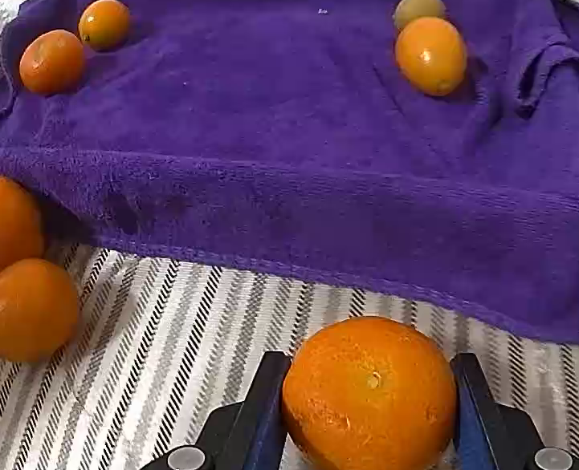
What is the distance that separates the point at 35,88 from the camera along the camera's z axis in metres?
0.24

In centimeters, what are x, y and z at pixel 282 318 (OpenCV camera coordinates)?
(-0.2, 2.5, 14.6)

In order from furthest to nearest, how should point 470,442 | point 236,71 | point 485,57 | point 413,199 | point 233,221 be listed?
point 236,71
point 485,57
point 233,221
point 413,199
point 470,442

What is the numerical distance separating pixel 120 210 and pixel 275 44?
140mm

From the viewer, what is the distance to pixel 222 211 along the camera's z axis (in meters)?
0.14

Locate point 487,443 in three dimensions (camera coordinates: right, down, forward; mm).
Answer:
(33, 36, 74)

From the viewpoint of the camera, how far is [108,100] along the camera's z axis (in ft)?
0.78

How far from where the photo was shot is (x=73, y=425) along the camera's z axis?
13.0 centimetres

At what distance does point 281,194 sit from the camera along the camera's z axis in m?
0.14

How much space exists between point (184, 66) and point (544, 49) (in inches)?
6.98

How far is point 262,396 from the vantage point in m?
0.09

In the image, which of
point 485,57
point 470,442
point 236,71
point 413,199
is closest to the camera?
point 470,442

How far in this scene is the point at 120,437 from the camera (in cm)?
12.6

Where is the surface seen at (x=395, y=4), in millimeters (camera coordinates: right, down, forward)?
(57, -133, 258)

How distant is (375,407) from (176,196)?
0.09 metres

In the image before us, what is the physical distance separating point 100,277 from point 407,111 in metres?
0.14

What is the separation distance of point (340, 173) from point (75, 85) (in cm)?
19.7

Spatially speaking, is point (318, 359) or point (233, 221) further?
point (233, 221)

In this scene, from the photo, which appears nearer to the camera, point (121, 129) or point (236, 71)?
point (121, 129)

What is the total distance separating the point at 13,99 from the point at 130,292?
0.580 ft

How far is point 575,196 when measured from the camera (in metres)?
0.11

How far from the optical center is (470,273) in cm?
12.9

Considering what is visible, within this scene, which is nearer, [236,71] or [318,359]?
[318,359]
